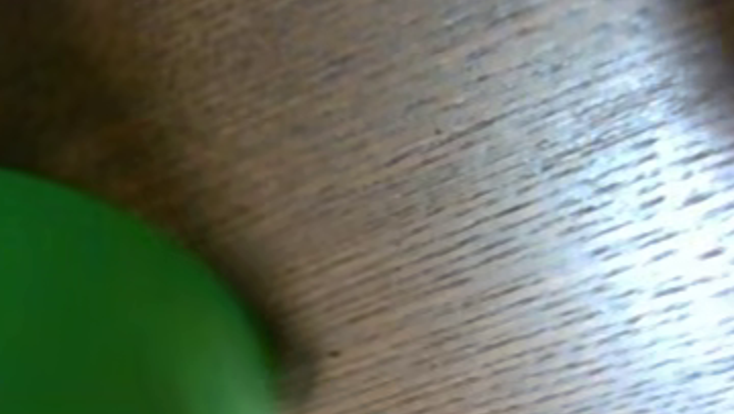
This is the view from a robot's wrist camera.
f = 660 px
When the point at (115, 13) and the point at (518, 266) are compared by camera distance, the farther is the point at (518, 266).
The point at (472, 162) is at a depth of 8.6 cm.
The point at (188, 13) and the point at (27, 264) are 3.1 cm apart.
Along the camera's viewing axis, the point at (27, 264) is 6.2 cm out.
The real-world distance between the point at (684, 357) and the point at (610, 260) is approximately 2.5 cm.
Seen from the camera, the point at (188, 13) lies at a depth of 6.9 cm.
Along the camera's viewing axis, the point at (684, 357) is 11.0 cm out.
